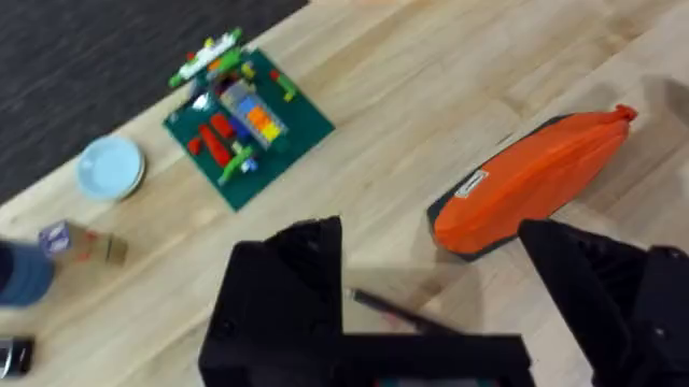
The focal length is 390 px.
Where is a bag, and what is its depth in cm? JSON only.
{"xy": [534, 176], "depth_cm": 36.4}
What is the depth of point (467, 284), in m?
0.435
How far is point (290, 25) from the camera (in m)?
0.541
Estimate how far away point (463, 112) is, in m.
0.491
